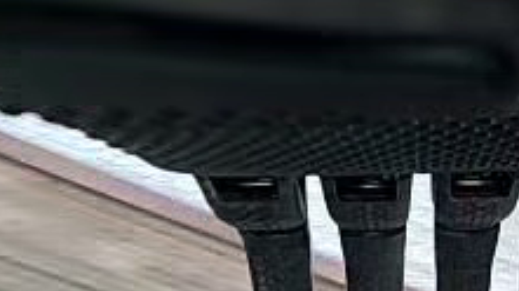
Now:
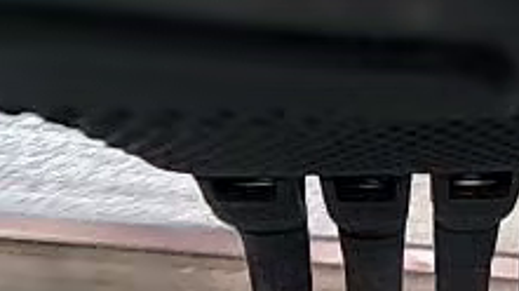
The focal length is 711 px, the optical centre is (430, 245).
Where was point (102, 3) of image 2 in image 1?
on the gripper
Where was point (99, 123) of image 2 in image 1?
on the gripper
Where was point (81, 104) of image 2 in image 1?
on the gripper
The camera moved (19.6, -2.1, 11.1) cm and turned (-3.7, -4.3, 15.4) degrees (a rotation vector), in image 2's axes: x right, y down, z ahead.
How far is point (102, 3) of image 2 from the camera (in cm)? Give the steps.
Match in image 1: it moves with the camera, so can't triangulate
Depth ≈ 5.5 cm
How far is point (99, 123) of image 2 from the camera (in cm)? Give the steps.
Match in image 1: it moves with the camera, so can't triangulate
Depth ≈ 7.6 cm
